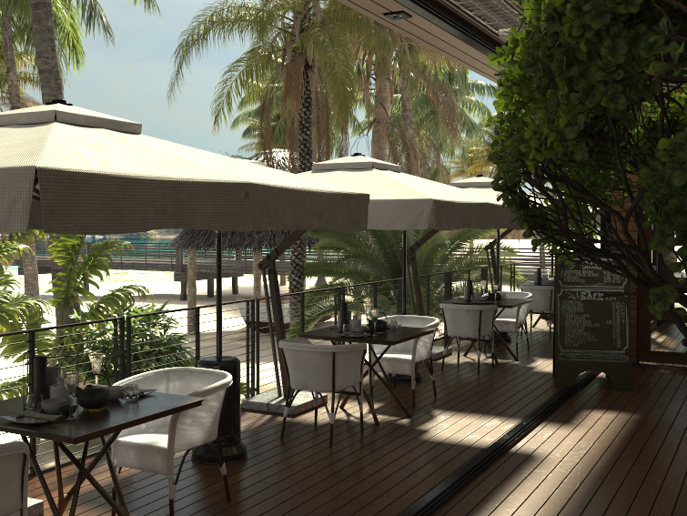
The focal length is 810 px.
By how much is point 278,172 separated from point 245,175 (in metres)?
0.60

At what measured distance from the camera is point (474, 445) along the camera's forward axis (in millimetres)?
6221

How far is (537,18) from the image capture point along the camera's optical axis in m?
1.60

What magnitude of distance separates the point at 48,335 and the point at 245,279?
1941 inches

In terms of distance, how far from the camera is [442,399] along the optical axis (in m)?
7.85

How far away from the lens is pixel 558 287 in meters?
8.64

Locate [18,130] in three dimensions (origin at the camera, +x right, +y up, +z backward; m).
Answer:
(-1.48, 0.58, -3.67)

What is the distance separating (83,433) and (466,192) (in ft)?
14.5

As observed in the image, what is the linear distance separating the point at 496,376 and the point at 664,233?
7996 millimetres

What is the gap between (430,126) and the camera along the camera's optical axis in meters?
52.2

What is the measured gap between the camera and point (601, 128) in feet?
7.62

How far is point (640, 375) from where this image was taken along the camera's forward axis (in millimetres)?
9149

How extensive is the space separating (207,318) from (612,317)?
84.0ft

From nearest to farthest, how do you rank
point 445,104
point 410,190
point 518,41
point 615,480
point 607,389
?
1. point 518,41
2. point 615,480
3. point 410,190
4. point 607,389
5. point 445,104

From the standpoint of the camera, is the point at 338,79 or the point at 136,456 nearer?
the point at 136,456

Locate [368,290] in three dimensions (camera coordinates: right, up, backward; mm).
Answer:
(525, -673, -16619)

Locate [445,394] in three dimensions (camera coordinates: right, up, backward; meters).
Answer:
(1.02, -1.37, -8.10)

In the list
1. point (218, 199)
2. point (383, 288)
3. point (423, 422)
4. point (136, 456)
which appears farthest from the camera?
point (383, 288)

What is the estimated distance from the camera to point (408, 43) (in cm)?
2056

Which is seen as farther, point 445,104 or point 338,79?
point 445,104

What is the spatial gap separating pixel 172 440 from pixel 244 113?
189ft

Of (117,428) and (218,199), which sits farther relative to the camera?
(117,428)

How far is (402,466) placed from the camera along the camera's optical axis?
5675mm
